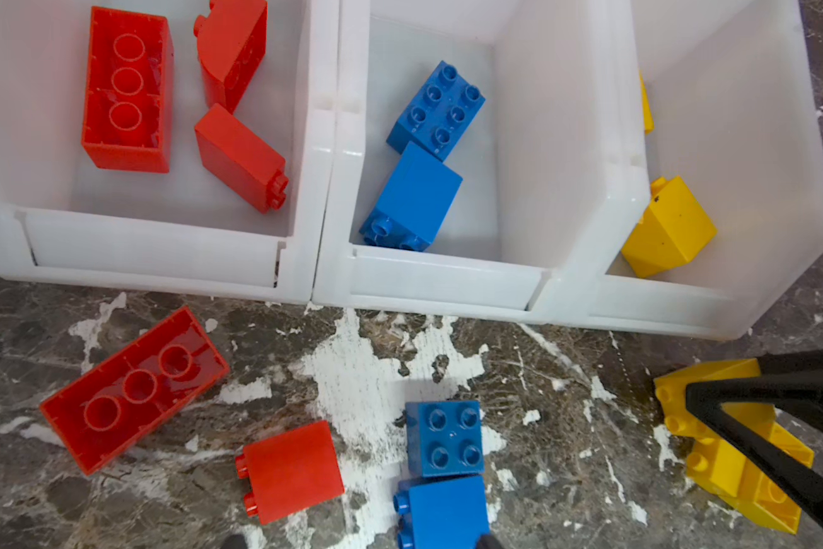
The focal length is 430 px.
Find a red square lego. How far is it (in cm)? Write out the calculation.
Pixel: (291, 471)
Opposite edges: (251, 486), (337, 457)
Span in pixels = √((337 - 251)² + (486 - 457)²) = 91 px
Physical span ≈ 3.8 cm
Distance from the camera = focal length × physical span / span in pixels = 430 × 3.8 / 91 = 18.0 cm
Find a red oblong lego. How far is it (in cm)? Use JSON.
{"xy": [133, 389], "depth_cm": 17.5}
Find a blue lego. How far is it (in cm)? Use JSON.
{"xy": [443, 517], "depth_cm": 19.8}
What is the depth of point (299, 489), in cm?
18.5
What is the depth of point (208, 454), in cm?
19.4
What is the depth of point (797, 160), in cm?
20.9
